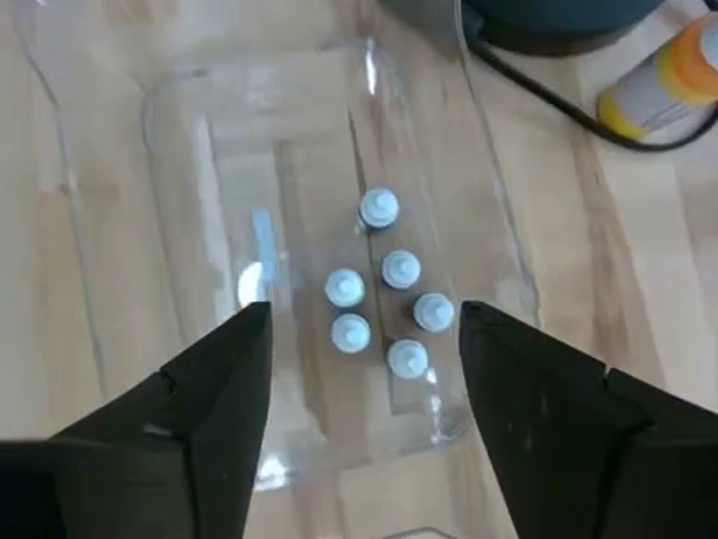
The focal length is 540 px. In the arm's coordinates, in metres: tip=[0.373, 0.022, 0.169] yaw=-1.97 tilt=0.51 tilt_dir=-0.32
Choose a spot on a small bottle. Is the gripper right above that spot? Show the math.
Small bottle: at (700, 66)
Going straight down, the gripper lands at: (364, 328)
Gap right in the picture ≈ 0.139 m
Gap up in the picture ≈ 0.108 m
Picture right, in the arm's axes = (cos(yaw), sin(yaw)) = (cos(-1.97), sin(-1.97)) = (-0.389, -0.921)
Picture up, in the arm's axes = (-sin(yaw), cos(yaw)) = (0.921, -0.389)
Move = gap right · picture right + gap up · picture up = 0.139 · (-0.389, -0.921) + 0.108 · (0.921, -0.389) = (0.045, -0.170) m
Target = tip + move = (0.373, 0.022) + (0.045, -0.170) = (0.418, -0.148) m
Length of the move = √(0.045² + (-0.170)²) = 0.176 m
Lined up (within 0.02 m)? 0.176 ≥ 0.02, so no
